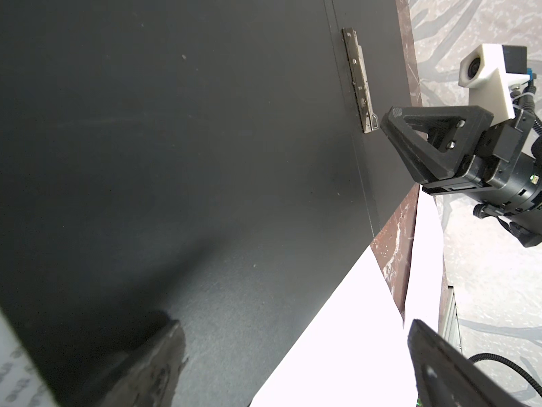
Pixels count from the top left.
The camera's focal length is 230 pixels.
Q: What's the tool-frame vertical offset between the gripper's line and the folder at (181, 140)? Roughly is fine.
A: 6 centimetres up
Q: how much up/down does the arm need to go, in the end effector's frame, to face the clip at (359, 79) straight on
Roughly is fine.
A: 9 centimetres up
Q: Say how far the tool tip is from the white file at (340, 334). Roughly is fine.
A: Around 12 centimetres
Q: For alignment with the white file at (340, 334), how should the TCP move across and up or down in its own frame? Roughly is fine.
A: 4 centimetres right, then 9 centimetres down
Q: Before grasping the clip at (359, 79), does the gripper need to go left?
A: No
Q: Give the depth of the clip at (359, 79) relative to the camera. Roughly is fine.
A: Around 24 centimetres
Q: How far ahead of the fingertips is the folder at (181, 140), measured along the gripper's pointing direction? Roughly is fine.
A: Around 4 centimetres
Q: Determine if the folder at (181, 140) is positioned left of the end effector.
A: Yes
